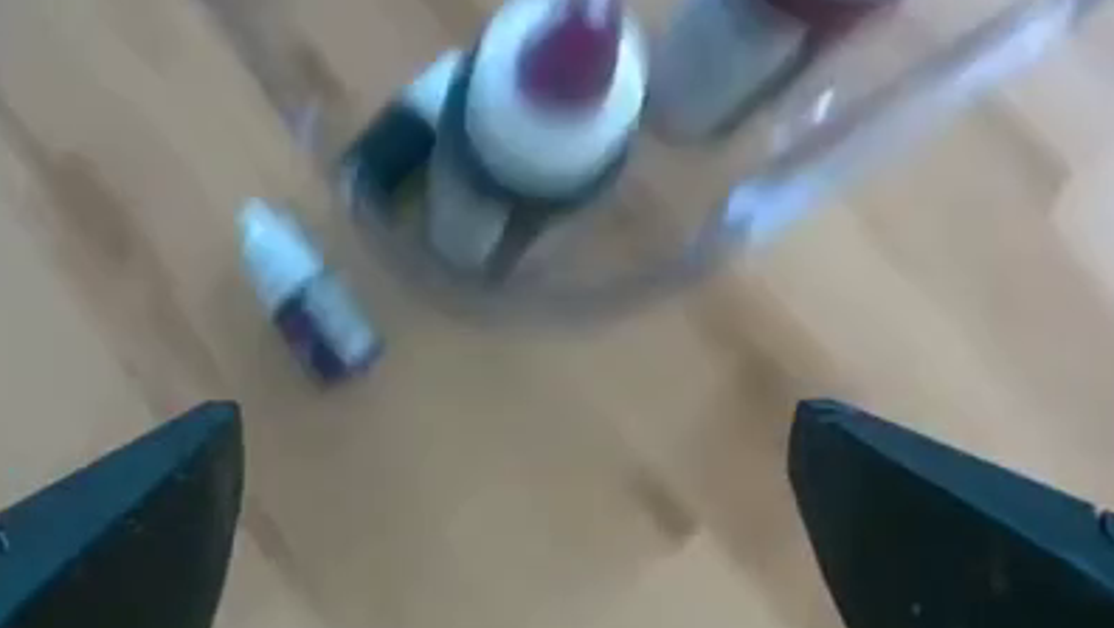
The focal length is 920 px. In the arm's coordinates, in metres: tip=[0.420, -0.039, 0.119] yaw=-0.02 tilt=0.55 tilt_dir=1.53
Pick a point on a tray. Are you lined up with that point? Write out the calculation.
Tray: at (763, 212)
Where the gripper would land: (490, 463)
Gap right in the image ≈ 0.076 m
Gap up in the image ≈ 0.069 m
Image right, in the arm's axes = (cos(yaw), sin(yaw)) = (cos(-0.02), sin(-0.02)) = (1.000, -0.020)
Image up, in the arm's axes = (-sin(yaw), cos(yaw)) = (0.020, 1.000)
Move = gap right × image right + gap up × image up = 0.076 × (1.000, -0.020) + 0.069 × (0.020, 1.000) = (0.077, 0.067) m
Target = tip + move = (0.420, -0.039) + (0.077, 0.067) = (0.497, 0.028) m
Length of the move = √(0.077² + 0.067²) = 0.102 m
Lined up (within 0.02 m)? 0.102 ≥ 0.02, so no
